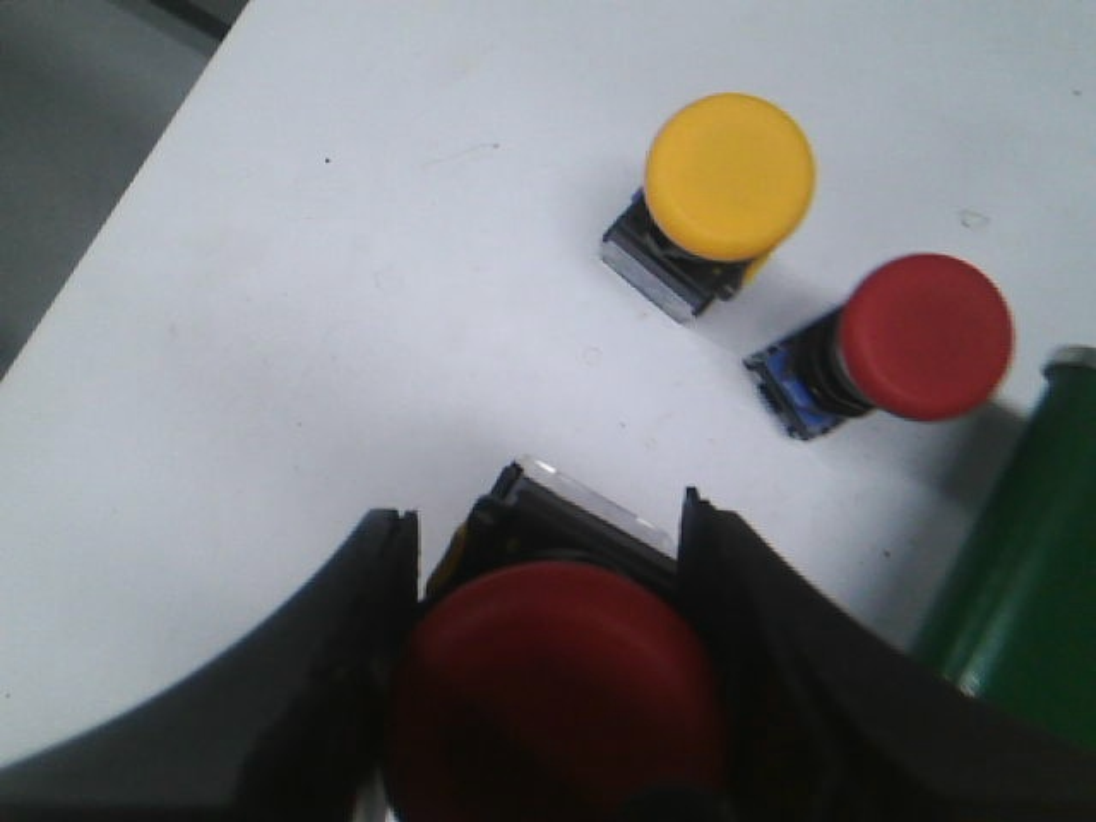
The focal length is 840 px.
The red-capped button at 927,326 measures 1.4 in across.
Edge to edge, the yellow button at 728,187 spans 1.5 in.
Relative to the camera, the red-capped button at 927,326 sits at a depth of 7.2 in.
